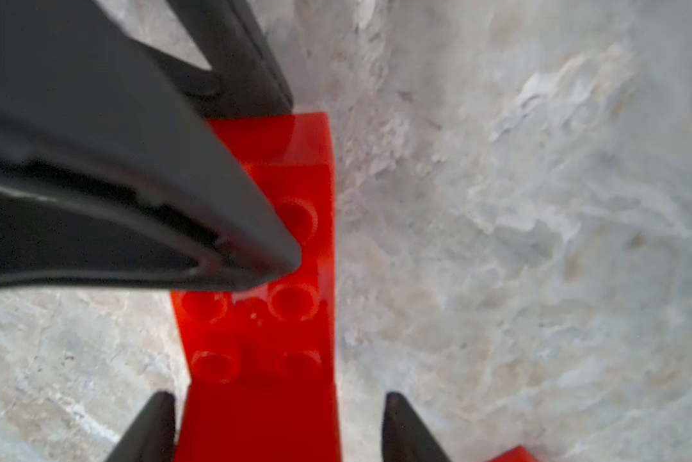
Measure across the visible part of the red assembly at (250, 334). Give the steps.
Physical size: about 2.9 cm
Edges: (180, 336), (334, 333)
Apparent size = sqrt((334 - 180)^2 + (336 - 333)^2) = 154 px
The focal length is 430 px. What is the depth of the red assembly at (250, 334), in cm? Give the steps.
Depth = focal length * physical size / apparent size = 430 * 2.9 / 154 = 8.1 cm
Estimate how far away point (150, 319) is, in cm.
13.7
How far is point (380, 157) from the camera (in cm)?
11.1
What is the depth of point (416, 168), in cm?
11.2
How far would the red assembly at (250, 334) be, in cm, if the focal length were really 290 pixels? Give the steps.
Depth = focal length * physical size / apparent size = 290 * 2.9 / 154 = 5.5 cm
